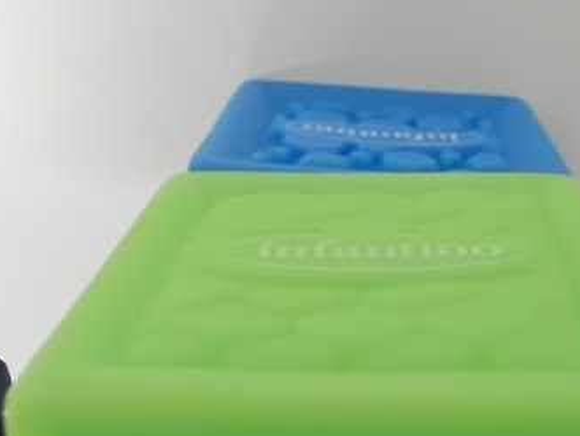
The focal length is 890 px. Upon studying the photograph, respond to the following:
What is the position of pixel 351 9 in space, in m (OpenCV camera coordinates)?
(0.011, -0.038, 0.159)

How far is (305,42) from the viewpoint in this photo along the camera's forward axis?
0.531 ft

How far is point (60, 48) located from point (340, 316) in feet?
0.342

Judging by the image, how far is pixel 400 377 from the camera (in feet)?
0.241

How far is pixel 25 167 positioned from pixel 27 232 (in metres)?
0.013

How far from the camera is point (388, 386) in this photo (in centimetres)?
7.3

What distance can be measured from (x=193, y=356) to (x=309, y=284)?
1.6 centimetres

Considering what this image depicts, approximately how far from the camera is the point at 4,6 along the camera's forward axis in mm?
166

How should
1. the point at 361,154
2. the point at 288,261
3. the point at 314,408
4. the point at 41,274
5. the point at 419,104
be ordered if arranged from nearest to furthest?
the point at 314,408
the point at 288,261
the point at 361,154
the point at 419,104
the point at 41,274

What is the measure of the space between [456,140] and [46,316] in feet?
0.316

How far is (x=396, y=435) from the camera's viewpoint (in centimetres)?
7.1

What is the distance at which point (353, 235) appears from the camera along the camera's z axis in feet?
0.327

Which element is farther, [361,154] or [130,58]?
[130,58]

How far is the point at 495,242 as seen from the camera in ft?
0.317

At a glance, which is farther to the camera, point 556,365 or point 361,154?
point 361,154

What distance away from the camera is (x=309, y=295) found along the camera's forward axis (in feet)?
0.287

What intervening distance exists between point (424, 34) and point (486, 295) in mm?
84

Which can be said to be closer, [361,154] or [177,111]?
[361,154]

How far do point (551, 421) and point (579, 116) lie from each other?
0.103m

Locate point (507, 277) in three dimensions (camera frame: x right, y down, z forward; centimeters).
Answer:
(2.2, 0.6, 8.9)

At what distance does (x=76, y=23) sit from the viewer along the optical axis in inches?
6.51

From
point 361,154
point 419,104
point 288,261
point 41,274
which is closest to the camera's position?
point 288,261

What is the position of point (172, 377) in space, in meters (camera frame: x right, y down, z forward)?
(-0.009, 0.013, 0.075)
